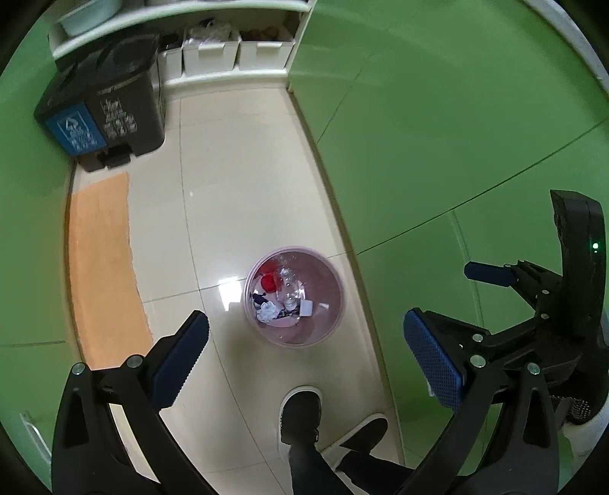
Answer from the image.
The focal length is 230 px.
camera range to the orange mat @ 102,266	0.514 m
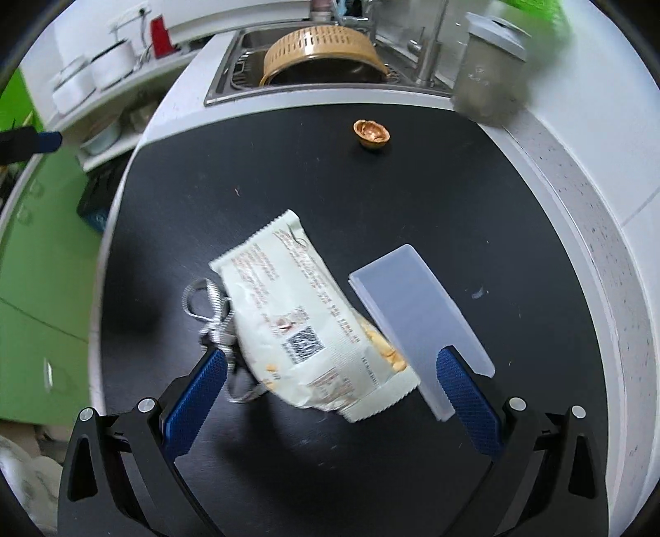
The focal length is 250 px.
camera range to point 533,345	0.149 m
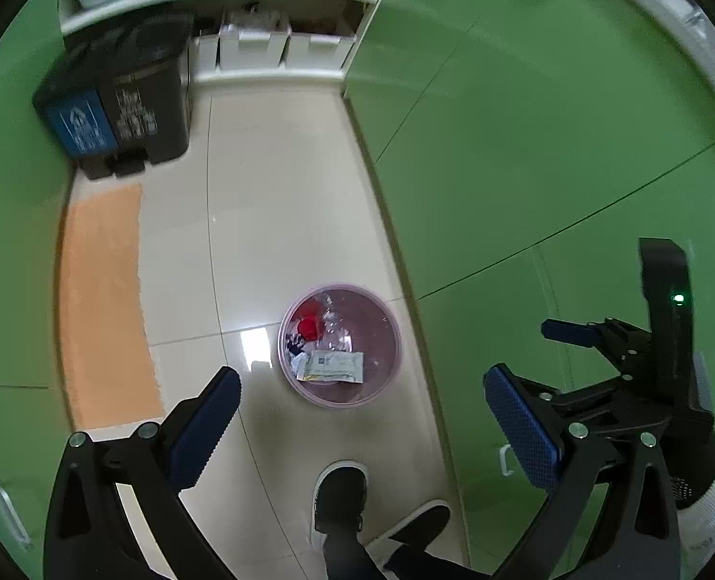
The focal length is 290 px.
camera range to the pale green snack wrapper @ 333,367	0.613 m
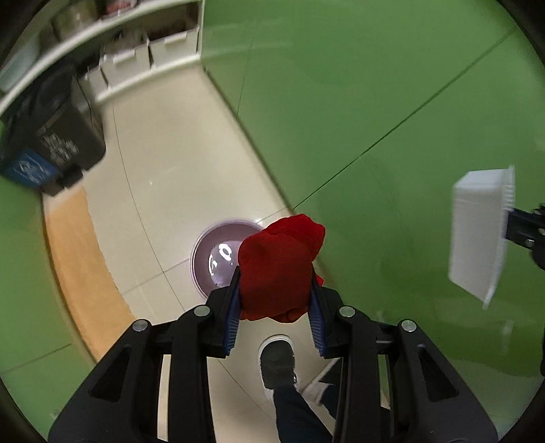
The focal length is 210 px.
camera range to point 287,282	0.096 m
